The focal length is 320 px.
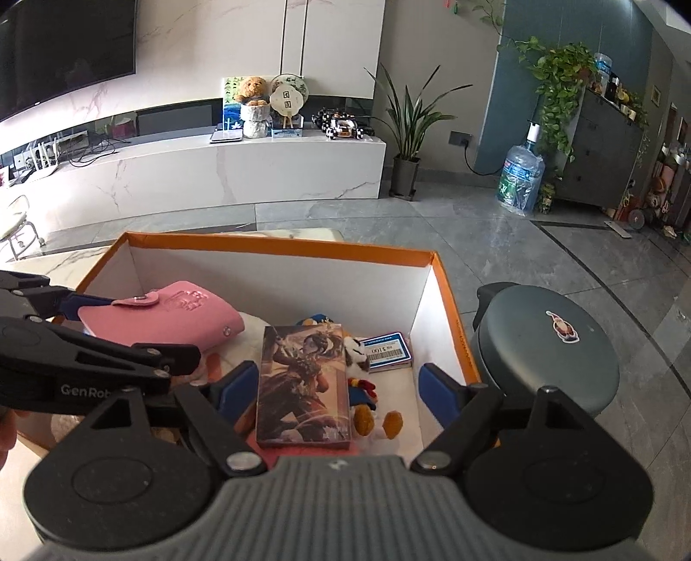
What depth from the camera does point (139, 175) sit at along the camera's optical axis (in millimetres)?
1211

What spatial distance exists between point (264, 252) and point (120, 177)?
140.1 centimetres

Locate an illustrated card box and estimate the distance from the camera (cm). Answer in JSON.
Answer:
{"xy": [304, 383], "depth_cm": 20.2}

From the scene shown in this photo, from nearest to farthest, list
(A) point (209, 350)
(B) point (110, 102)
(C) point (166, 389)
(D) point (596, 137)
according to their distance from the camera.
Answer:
(C) point (166, 389) → (A) point (209, 350) → (B) point (110, 102) → (D) point (596, 137)

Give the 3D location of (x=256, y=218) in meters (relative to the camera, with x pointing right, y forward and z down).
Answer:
(-0.366, 1.370, -0.312)

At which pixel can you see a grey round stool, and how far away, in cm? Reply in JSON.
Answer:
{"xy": [557, 345], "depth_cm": 36.1}

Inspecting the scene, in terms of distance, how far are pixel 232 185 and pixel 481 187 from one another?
1.597 metres

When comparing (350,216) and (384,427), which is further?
(350,216)

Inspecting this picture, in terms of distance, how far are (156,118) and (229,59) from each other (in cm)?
47.7

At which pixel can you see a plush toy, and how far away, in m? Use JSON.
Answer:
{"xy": [362, 388], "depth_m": 0.240}

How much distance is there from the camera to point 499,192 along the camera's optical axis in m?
1.859

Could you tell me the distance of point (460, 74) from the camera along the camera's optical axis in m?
1.505

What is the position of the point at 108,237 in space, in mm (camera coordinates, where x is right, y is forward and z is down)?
(-1052, 1184, -239)

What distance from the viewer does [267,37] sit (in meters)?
1.172

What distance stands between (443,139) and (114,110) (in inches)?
74.62

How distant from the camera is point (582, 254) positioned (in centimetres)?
150.2

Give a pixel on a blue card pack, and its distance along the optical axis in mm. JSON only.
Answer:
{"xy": [388, 351], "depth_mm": 318}

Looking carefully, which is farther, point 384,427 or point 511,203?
point 511,203

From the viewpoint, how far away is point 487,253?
4.402 ft

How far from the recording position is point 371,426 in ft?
0.672

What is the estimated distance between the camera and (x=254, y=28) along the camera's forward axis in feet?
3.681
